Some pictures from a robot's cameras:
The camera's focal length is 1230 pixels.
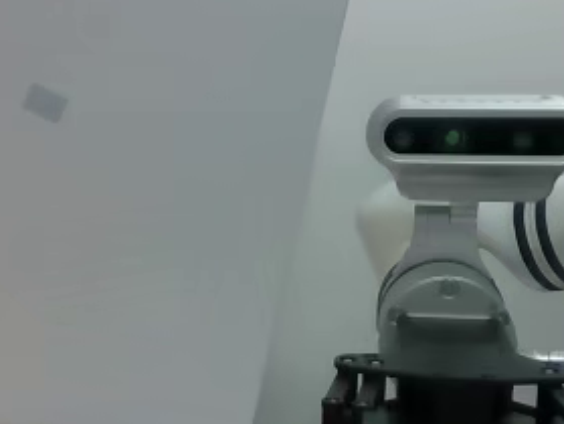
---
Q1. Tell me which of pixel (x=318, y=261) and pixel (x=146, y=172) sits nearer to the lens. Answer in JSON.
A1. {"estimate": "pixel (x=146, y=172)"}

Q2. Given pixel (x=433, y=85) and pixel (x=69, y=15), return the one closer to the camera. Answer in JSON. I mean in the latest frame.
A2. {"estimate": "pixel (x=69, y=15)"}

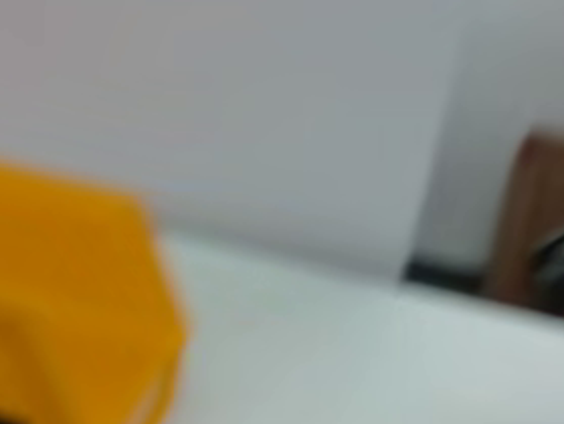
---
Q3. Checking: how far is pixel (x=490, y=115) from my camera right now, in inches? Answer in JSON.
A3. {"estimate_in": 111.1}

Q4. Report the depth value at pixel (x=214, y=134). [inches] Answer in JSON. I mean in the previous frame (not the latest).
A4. {"estimate_in": 35.0}

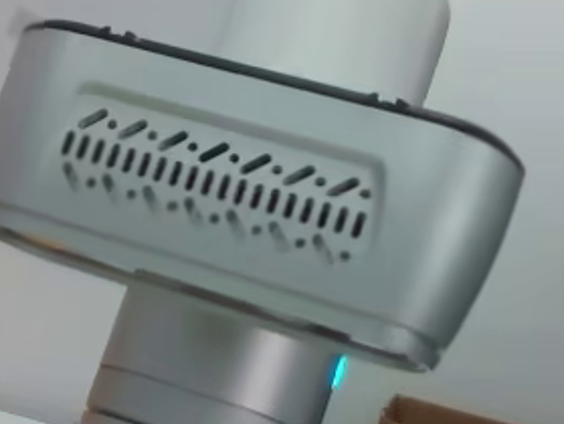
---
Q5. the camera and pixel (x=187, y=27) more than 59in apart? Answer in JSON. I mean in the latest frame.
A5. {"estimate": false}

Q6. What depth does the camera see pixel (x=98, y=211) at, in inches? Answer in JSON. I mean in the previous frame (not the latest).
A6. {"estimate_in": 21.1}

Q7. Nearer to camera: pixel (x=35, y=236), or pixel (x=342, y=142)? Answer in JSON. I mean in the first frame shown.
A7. {"estimate": "pixel (x=35, y=236)"}

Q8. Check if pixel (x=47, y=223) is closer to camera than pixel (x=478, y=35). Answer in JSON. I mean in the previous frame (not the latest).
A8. {"estimate": true}

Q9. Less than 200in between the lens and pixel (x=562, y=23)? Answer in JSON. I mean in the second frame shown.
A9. {"estimate": true}

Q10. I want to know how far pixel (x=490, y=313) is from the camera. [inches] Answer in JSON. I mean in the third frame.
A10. {"estimate_in": 112.1}

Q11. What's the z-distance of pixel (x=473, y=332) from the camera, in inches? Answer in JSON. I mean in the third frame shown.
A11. {"estimate_in": 112.2}

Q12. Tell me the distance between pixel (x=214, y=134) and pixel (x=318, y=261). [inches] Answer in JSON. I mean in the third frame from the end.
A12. {"estimate_in": 77.8}

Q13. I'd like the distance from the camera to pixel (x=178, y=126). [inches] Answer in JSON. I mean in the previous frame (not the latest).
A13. {"estimate_in": 33.1}

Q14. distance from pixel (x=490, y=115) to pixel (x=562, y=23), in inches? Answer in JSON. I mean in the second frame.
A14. {"estimate_in": 9.6}

